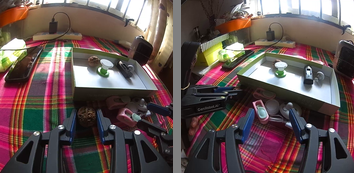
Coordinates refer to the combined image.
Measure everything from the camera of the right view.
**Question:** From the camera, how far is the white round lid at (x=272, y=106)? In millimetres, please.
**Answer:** 146 millimetres.

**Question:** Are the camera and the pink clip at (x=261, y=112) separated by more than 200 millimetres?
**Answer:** Nope.

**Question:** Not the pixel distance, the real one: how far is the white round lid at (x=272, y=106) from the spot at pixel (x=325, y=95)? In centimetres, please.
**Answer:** 14 centimetres.

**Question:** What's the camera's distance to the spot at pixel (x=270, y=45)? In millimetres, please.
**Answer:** 445 millimetres.

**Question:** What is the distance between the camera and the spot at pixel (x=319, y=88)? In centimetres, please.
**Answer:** 18 centimetres.

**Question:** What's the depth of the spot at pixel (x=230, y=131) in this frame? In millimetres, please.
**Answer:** 66 millimetres.

